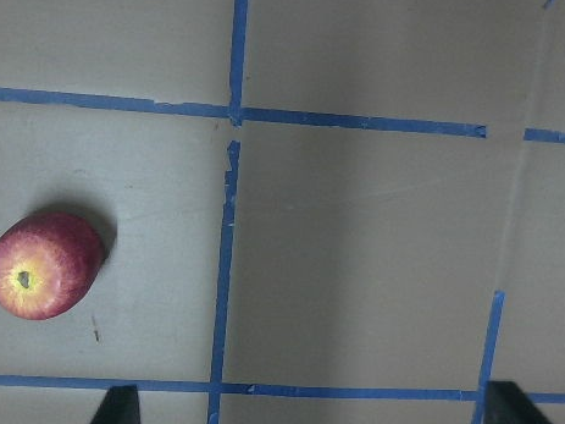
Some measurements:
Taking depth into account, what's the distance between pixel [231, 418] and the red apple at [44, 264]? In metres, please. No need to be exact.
0.22
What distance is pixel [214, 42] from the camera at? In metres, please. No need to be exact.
0.42
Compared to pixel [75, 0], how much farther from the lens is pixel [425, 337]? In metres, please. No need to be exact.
0.10
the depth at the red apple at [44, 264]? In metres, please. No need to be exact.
0.39
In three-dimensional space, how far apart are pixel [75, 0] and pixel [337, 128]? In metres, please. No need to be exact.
0.22
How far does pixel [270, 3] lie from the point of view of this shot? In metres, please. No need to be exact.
0.42
